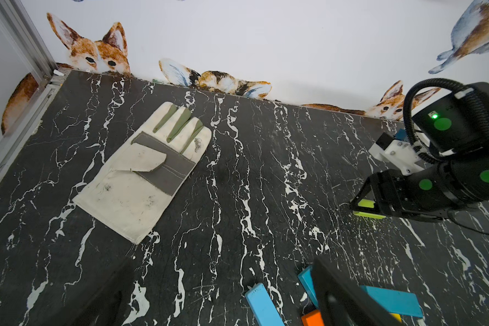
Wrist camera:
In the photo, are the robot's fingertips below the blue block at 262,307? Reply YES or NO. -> NO.
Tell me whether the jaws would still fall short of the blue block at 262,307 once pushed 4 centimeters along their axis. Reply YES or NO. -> YES
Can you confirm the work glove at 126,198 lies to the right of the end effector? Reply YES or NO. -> NO
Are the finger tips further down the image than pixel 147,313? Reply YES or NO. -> NO.
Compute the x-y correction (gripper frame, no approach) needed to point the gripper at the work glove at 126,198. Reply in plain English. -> In the gripper's frame, pointing the fingers straight at the work glove at 126,198 calls for a shift of 15.5 centimeters to the left and 9.7 centimeters down.
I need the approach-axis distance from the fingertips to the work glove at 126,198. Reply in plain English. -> Ignoring sideways offset, the work glove at 126,198 is ahead of the fingertips along the gripper's axis by 18.0 centimeters.
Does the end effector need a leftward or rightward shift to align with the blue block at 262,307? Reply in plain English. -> To bring the tool in line with the blue block at 262,307, nudge it right.
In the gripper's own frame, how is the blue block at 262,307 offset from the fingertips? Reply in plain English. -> The fingertips will meet the blue block at 262,307 after a gripper-frame move of 5.4 centimeters to the right, 19.2 centimeters down and 7.9 centimeters forward.
